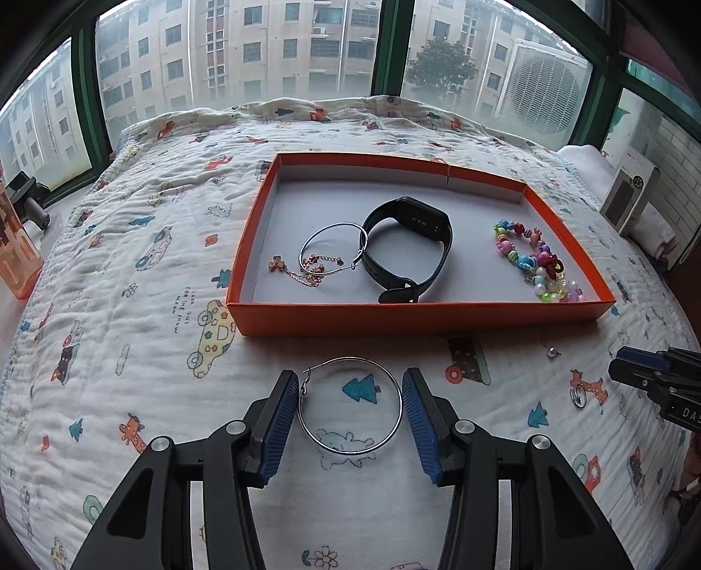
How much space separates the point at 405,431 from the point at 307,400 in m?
0.05

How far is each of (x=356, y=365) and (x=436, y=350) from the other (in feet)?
0.16

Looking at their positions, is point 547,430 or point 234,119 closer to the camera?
point 547,430

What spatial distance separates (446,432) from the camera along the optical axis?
0.07 meters

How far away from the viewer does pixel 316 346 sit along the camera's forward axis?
0.478 ft

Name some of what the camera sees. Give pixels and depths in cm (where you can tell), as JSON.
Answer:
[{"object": "crinkled cotton quilt", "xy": [132, 307], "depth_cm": 14.8}, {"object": "black watch strap", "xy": [405, 250], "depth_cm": 19.9}, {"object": "thin silver hoop earring", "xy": [349, 405]}, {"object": "cartoon-print quilted bedspread", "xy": [144, 342], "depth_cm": 13.4}, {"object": "shallow orange cardboard tray", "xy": [420, 313], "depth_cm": 13.5}]

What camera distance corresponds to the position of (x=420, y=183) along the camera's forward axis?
0.27 meters

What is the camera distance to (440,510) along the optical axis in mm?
95

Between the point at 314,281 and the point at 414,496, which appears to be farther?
the point at 314,281

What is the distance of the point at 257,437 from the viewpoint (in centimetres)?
7.1

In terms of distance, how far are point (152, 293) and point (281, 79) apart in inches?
17.72

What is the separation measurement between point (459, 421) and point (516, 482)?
3.2 cm

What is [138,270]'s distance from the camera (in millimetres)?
169

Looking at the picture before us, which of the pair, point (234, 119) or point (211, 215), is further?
point (234, 119)

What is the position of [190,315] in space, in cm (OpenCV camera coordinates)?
(-10.3, 0.6, 15.0)

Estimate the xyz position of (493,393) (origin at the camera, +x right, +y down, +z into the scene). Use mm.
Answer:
(82, 51, 134)

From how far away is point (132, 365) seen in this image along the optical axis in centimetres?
12.4

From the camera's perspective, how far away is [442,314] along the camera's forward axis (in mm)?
138
